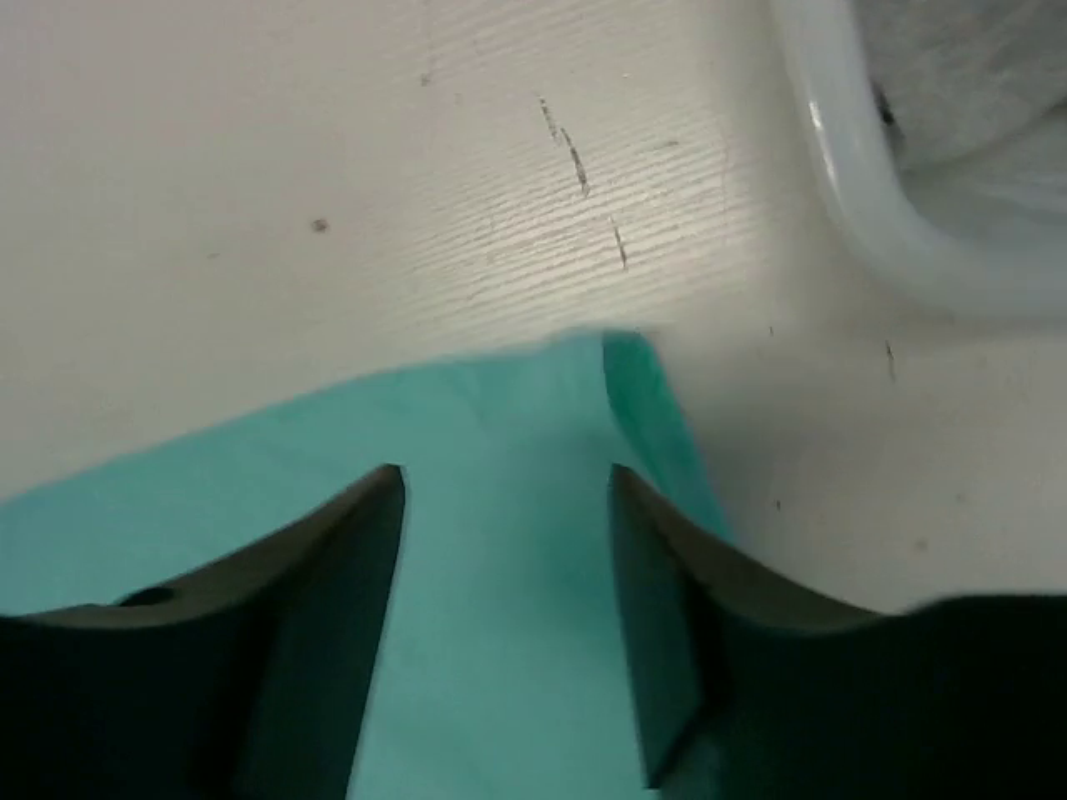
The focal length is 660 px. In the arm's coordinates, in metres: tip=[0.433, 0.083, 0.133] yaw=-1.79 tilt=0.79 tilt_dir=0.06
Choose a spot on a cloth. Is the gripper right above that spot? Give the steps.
Cloth: at (502, 684)
Where the gripper would land: (596, 413)
Error right in the image ≈ -0.041 m
Error up in the image ≈ -0.124 m
Image right, in the arm's axes = (cos(yaw), sin(yaw)) = (cos(-1.79), sin(-1.79)) = (-0.217, -0.976)
Image up, in the arm's axes = (-sin(yaw), cos(yaw)) = (0.976, -0.217)
Move = error right × image right + error up × image up = -0.041 × (-0.217, -0.976) + (-0.124) × (0.976, -0.217) = (-0.112, 0.067) m
Target = tip + move = (0.433, 0.083) + (-0.112, 0.067) = (0.321, 0.150) m
Length of the move = √((-0.112)² + 0.067²) = 0.131 m
Lined up (within 0.02 m)? 0.131 ≥ 0.02, so no
